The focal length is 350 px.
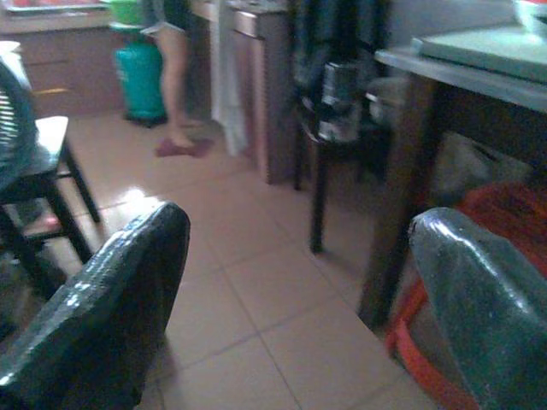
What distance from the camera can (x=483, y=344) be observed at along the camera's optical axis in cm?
6.9

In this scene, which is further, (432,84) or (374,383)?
(374,383)

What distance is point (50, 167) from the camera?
83.4 centimetres

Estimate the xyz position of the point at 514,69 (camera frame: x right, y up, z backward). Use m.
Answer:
(0.311, 0.169, -0.450)

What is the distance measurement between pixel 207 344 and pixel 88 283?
2.962ft

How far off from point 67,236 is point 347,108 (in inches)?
31.53

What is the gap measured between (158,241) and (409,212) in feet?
2.21

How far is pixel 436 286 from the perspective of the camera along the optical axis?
86 mm

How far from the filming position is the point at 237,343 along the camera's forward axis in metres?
0.88

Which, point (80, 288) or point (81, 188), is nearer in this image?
point (80, 288)

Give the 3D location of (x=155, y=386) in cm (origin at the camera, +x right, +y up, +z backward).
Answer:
(-28.0, -43.6, -80.8)

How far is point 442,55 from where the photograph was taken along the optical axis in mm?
526

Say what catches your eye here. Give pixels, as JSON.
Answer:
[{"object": "green gas cylinder", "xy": [140, 81]}]

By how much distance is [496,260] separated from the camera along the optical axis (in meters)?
0.07

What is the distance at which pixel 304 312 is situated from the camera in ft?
3.09

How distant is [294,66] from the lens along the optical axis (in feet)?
3.62

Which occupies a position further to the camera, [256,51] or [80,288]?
[256,51]

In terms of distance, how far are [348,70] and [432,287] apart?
2.753 feet
